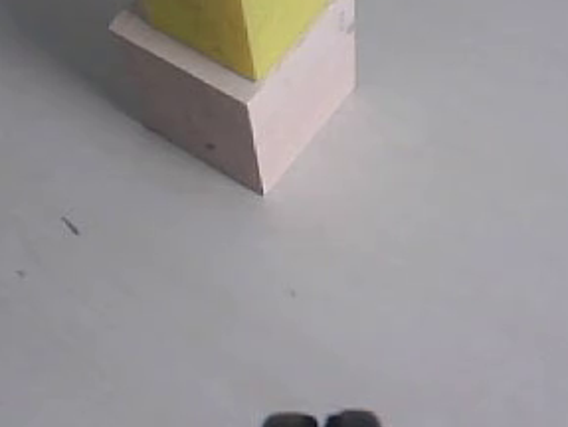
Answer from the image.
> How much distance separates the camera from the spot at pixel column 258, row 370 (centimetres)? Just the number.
44.4
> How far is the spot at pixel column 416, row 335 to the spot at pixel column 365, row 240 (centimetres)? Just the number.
5.5
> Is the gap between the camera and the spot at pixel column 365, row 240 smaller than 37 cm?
No
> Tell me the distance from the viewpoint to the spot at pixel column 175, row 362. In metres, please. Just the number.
0.450
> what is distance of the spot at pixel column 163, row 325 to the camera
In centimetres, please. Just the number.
46.0
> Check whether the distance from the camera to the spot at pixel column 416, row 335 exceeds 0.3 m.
Yes
